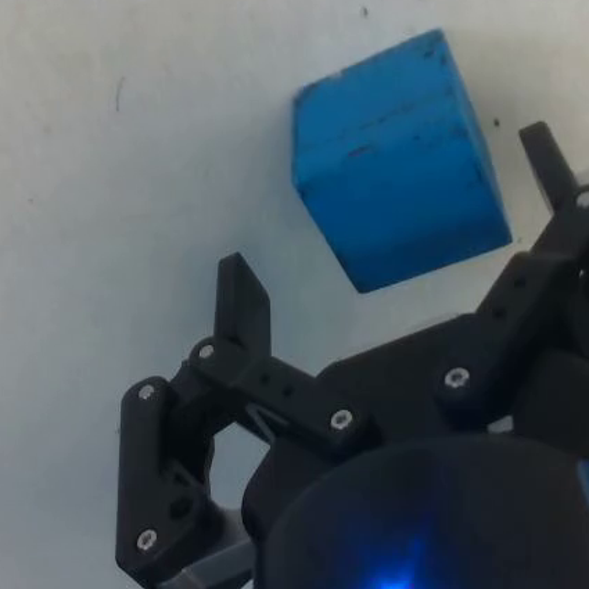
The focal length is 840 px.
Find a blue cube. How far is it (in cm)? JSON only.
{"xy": [401, 160], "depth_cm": 22.8}
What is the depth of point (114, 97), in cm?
27.2
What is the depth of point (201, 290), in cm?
33.0
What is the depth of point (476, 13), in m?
0.25
